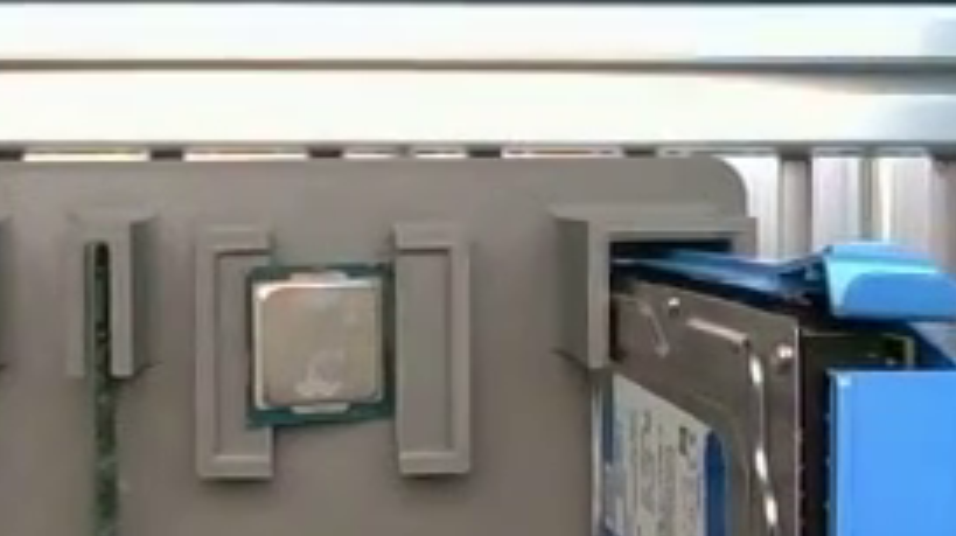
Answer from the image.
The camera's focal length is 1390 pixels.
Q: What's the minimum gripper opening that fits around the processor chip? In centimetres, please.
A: 3.3 cm.
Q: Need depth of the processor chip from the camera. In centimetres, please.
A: 33.2 cm.
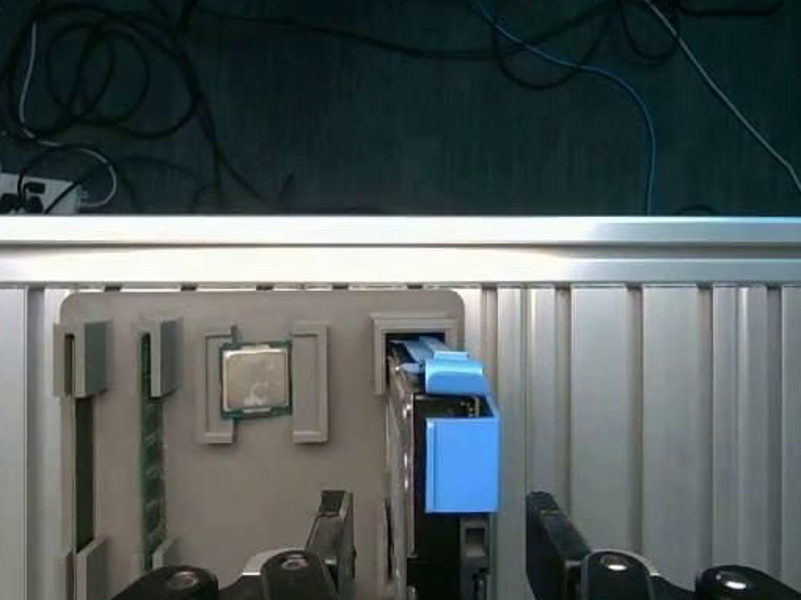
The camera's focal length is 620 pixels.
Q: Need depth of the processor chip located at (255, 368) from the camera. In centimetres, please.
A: 31.1 cm.
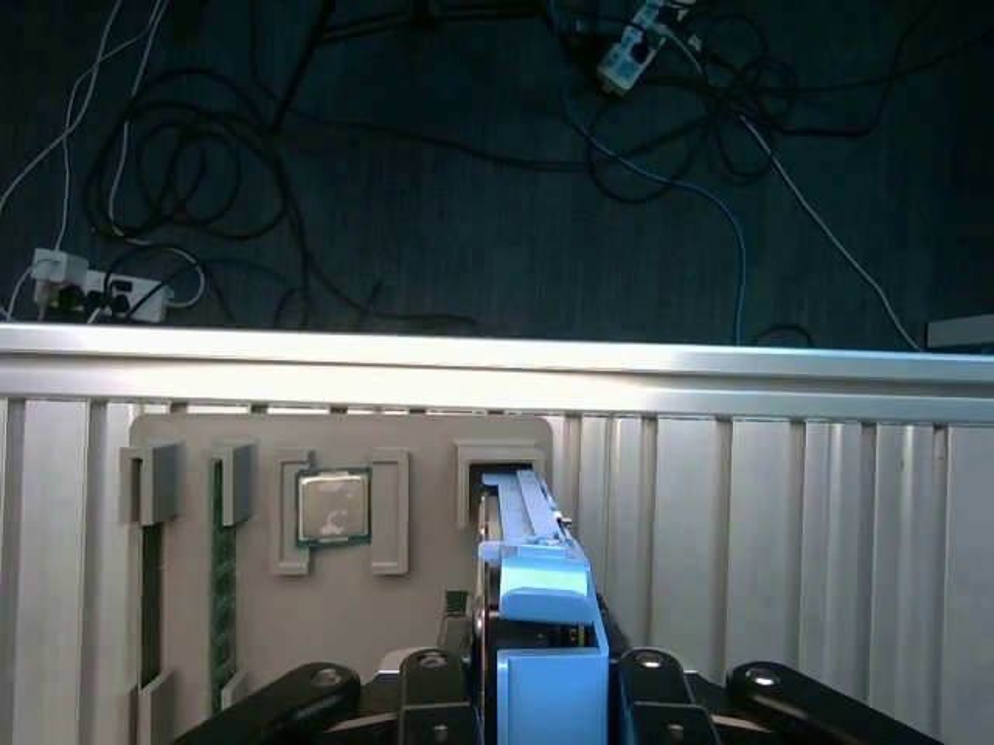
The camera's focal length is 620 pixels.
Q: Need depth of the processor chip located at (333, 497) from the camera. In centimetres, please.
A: 29.6 cm.
